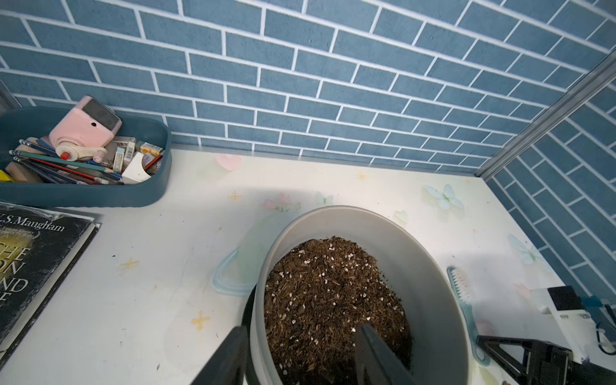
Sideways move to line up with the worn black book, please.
Left: 35.1 cm.
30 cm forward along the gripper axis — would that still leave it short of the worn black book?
No.
